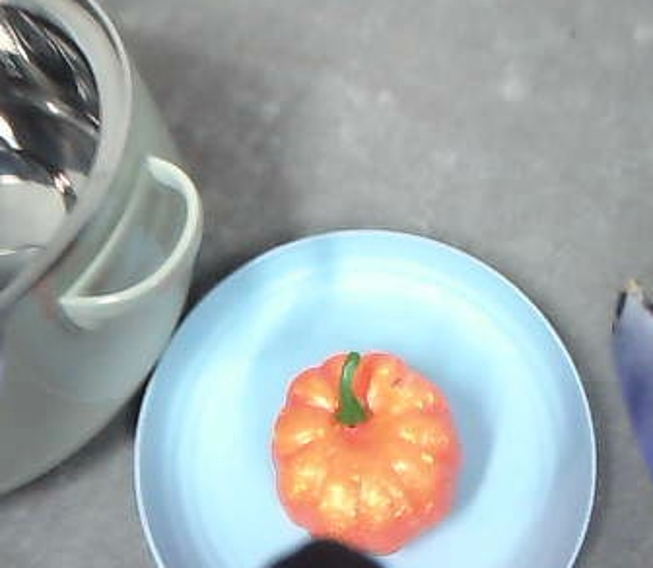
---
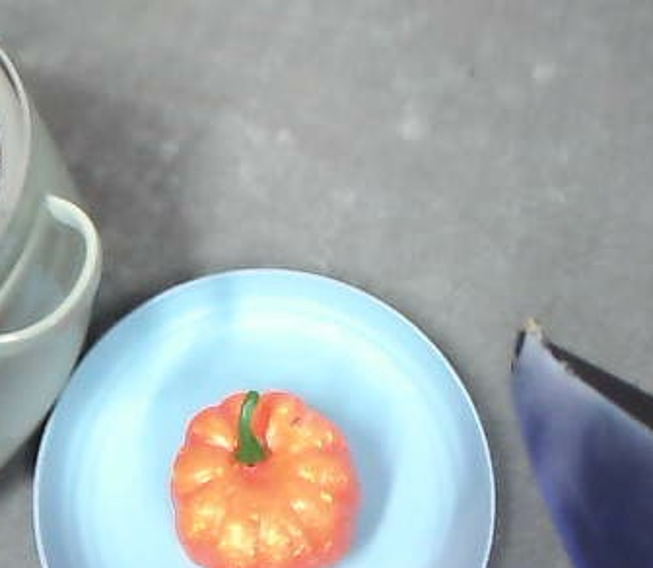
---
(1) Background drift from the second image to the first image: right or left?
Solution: right
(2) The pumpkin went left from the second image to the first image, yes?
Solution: no
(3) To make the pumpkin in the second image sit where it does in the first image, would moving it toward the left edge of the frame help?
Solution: no
